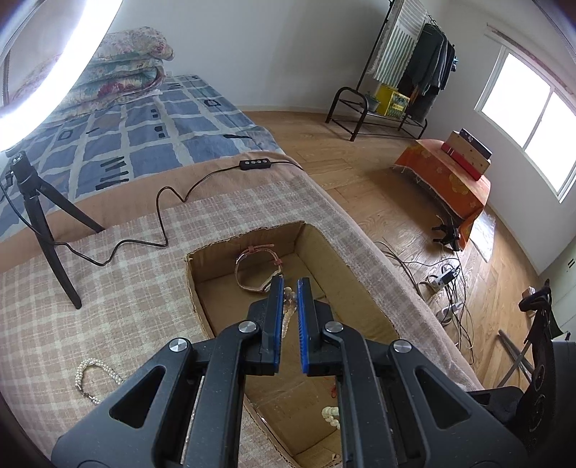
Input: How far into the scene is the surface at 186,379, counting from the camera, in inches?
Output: 2.1 inches
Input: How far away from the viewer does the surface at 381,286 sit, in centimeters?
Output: 32.2 centimeters
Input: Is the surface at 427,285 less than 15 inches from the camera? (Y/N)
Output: N
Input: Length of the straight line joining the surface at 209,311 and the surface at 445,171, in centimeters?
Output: 152.6 centimeters
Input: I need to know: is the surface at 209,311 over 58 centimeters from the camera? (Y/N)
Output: N
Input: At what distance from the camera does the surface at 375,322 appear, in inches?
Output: 9.1 inches
